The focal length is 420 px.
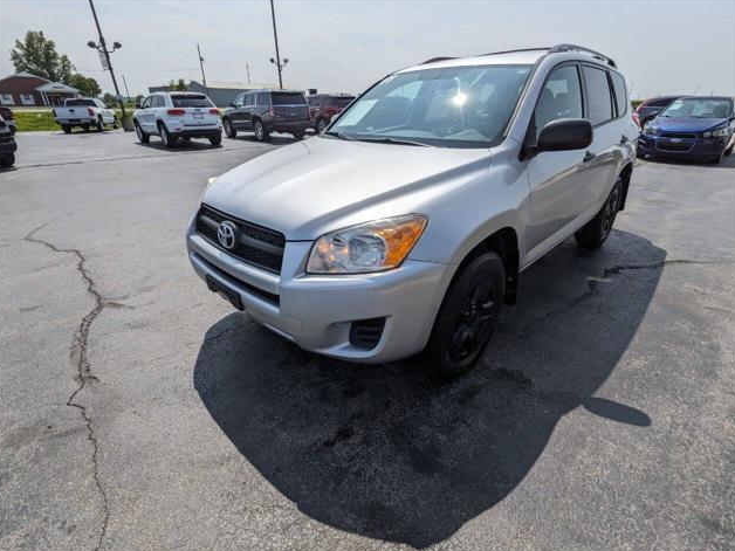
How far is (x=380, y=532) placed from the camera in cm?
166

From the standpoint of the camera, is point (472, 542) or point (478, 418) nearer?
point (472, 542)

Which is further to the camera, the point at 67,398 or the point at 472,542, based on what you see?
the point at 67,398

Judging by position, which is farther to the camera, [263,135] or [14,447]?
[263,135]

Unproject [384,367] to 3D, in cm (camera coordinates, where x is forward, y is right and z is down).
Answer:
(263, 11, 58)

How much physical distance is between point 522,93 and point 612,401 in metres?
1.91

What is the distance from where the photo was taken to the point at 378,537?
1.64 m

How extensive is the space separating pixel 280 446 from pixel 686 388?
232 cm

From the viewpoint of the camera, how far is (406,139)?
9.00 ft

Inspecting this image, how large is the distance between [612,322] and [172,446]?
305 centimetres

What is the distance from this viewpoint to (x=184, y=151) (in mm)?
13504

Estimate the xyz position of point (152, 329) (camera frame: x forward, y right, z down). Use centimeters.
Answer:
(312, -160, 40)

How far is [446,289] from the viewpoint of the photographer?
6.73ft

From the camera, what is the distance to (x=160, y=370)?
266 cm

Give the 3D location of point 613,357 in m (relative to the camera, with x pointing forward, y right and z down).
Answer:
(2.72, 1.60, 0.53)

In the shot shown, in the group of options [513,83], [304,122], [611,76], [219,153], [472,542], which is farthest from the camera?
[304,122]

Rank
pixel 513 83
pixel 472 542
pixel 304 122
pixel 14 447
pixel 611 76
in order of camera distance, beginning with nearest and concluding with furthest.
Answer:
pixel 472 542 → pixel 14 447 → pixel 513 83 → pixel 611 76 → pixel 304 122

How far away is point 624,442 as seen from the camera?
2.06 m

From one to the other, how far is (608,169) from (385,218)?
2.93m

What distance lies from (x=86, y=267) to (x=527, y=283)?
431 centimetres

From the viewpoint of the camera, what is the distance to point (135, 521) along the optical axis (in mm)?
1716

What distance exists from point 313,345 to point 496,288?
117 centimetres

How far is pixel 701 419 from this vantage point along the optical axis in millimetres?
2211
